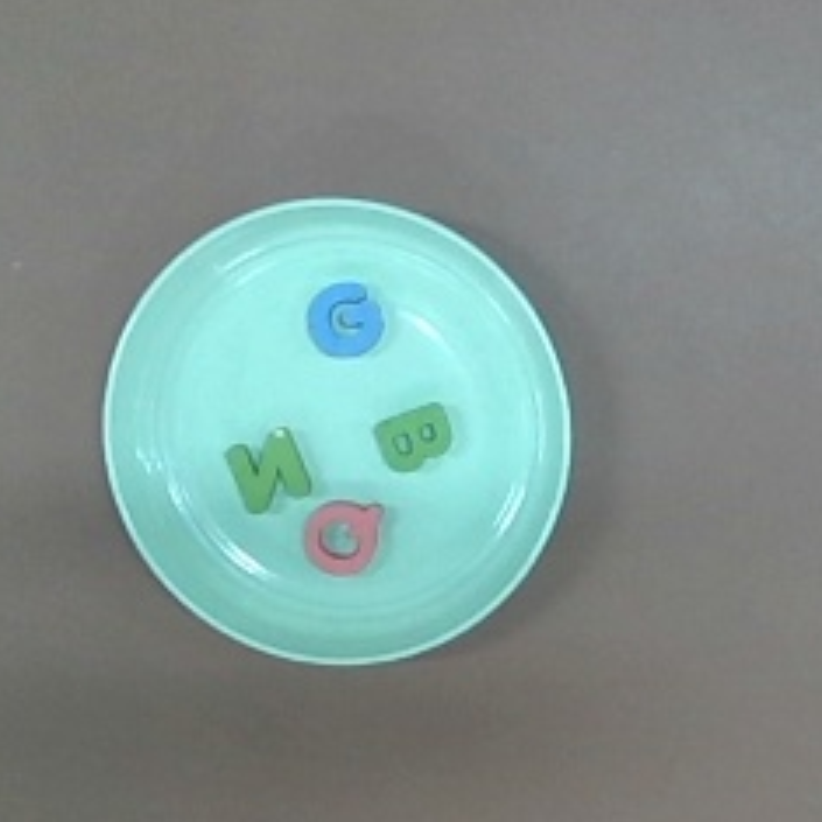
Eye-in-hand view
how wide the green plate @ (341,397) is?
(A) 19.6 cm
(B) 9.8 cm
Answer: A
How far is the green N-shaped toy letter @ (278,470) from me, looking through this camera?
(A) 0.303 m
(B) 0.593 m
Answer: B
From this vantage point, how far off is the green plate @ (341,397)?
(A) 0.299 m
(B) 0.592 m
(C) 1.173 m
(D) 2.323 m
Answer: B
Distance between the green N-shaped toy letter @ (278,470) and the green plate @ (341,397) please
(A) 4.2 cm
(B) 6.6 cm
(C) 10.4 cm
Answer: A
